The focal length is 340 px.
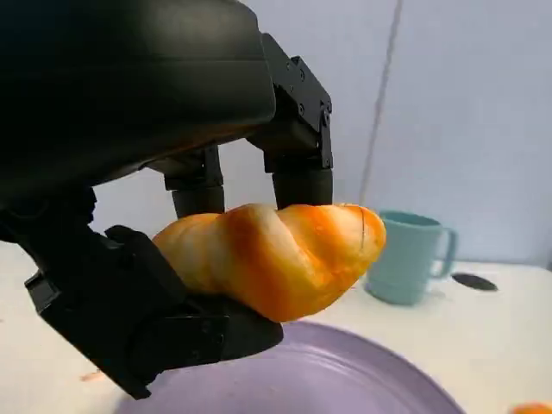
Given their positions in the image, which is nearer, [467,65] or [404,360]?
[404,360]

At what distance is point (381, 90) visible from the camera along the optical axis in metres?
0.46

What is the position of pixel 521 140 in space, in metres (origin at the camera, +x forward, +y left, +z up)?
(0.499, -0.357, 0.102)

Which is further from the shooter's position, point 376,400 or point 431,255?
point 431,255

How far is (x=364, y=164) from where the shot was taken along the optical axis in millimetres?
487

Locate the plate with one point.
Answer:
(345, 383)

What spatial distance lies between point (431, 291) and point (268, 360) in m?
0.26

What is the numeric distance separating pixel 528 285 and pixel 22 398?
0.58 metres

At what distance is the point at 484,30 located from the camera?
0.44m

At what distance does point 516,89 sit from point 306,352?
0.47 meters

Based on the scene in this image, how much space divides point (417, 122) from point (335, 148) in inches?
4.76

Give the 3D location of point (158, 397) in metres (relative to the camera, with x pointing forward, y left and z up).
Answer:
(0.205, 0.075, -0.116)

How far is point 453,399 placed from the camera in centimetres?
20.7

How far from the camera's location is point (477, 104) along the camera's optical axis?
0.47 metres

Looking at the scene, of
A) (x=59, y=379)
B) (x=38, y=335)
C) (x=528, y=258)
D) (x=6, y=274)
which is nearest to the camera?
(x=59, y=379)

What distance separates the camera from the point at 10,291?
1.021ft

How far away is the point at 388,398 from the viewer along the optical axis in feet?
0.74

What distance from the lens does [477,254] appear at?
0.56 metres

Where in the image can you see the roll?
[272, 254]
